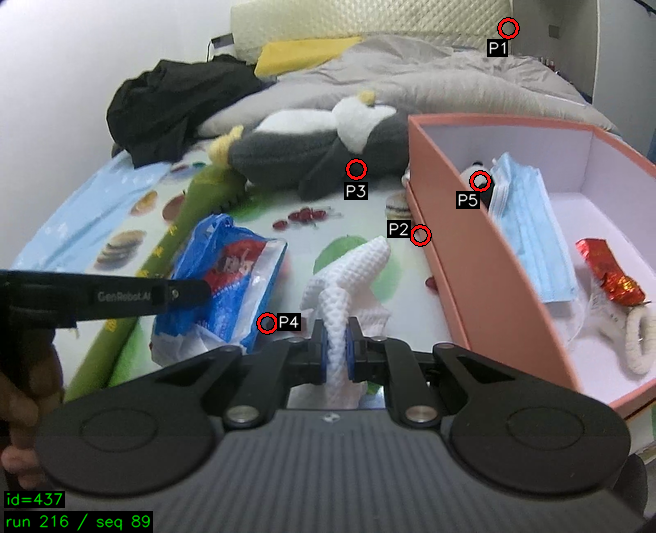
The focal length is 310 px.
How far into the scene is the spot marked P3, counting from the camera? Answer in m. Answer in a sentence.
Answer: The camera is 0.430 m from the spot marked P3.
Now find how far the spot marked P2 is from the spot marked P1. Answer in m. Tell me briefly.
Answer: Best guess: 1.996 m.
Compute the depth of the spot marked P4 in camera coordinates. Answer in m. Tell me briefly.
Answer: Depth: 0.275 m.
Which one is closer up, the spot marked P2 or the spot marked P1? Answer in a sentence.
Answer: The spot marked P2 is in front.
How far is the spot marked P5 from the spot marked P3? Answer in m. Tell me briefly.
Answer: ~0.180 m
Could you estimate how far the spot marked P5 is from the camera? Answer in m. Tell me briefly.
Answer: Around 0.326 m.
